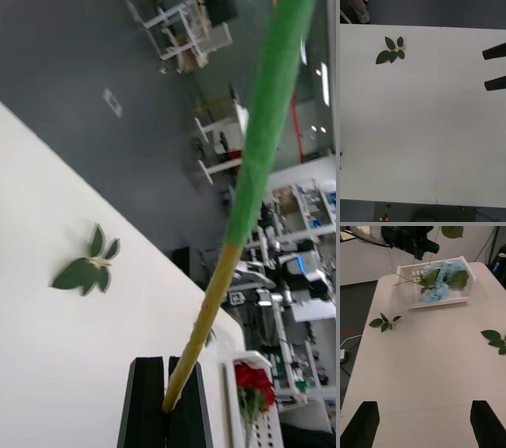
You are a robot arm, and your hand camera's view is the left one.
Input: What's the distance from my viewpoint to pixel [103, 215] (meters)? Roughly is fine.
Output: Depth: 0.57 m.
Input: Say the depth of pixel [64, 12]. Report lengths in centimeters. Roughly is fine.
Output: 211 cm or so.
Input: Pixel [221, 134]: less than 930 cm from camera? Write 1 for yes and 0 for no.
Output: 1
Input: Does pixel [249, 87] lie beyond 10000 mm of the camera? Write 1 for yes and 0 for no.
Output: 0
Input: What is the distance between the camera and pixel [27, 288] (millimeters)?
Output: Approximately 372 mm.
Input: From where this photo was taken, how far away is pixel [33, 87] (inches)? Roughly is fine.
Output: About 64 in from the camera.
